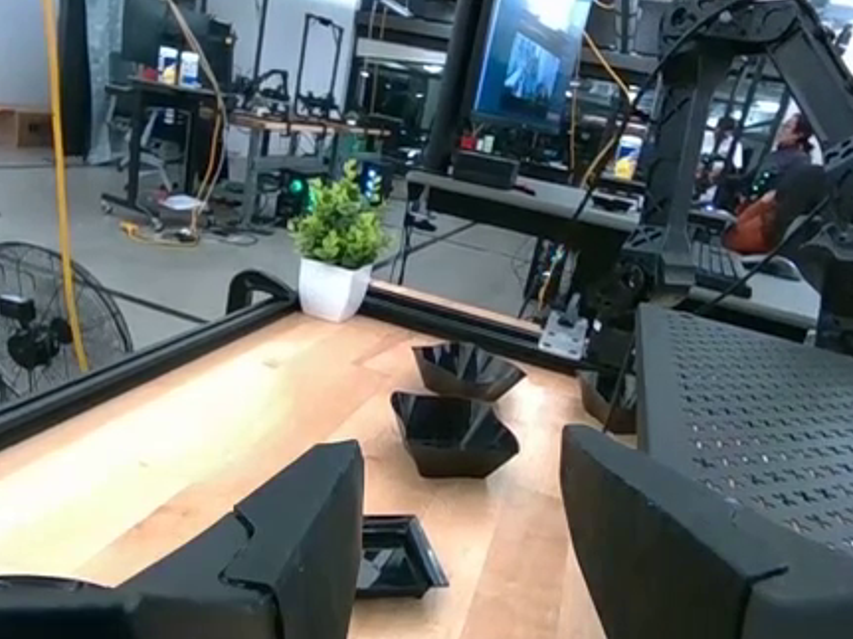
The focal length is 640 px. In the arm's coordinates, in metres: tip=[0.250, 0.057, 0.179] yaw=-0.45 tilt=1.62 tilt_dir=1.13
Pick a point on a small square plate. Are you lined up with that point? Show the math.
Small square plate: pixel (390, 556)
Spot straight below the gripper: below the picture
Offset right in the picture ~ 0.022 m
Offset up in the picture ~ 0.222 m
Picture right, in the arm's axes = (cos(yaw), sin(yaw)) = (cos(-0.45), sin(-0.45)) = (0.900, -0.435)
Picture up, in the arm's axes = (-sin(yaw), cos(yaw)) = (0.435, 0.900)
Move = offset right * picture right + offset up * picture up = 0.022 * (0.900, -0.435) + 0.222 * (0.435, 0.900) = (0.116, 0.190) m
Goal = tip + move = (0.250, 0.057) + (0.116, 0.190) = (0.366, 0.247) m
Distance to move = sqrt(0.116**2 + 0.190**2) = 0.223 m
Lined up (within 0.02 m)? 0.223 >= 0.02, so no
